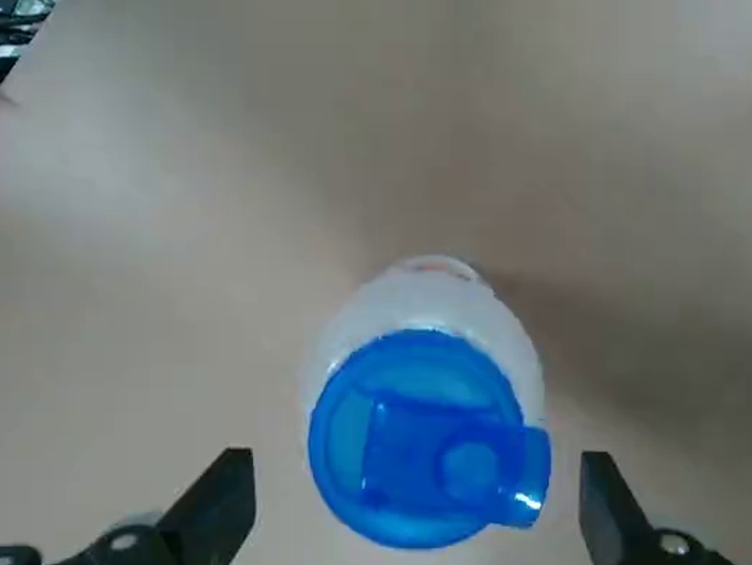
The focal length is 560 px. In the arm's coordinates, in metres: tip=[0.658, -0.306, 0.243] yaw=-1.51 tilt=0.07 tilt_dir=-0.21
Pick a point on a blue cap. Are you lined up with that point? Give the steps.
Blue cap: pixel (421, 436)
Where the gripper would land: (420, 459)
Offset right in the image ≈ 0.001 m
Offset up in the image ≈ 0.010 m
Image right, in the arm's axes = (cos(yaw), sin(yaw)) = (cos(-1.51), sin(-1.51)) = (0.061, -0.998)
Image up, in the arm's axes = (-sin(yaw), cos(yaw)) = (0.998, 0.061)
Move = offset right * image right + offset up * image up = 0.001 * (0.061, -0.998) + 0.010 * (0.998, 0.061) = (0.010, 0.000) m
Target = tip + move = (0.658, -0.306) + (0.010, 0.000) = (0.668, -0.306) m
Distance to move = sqrt(0.010^2 + 0.000^2) = 0.010 m
Lined up (within 0.02 m)? 0.010 < 0.02, so yes
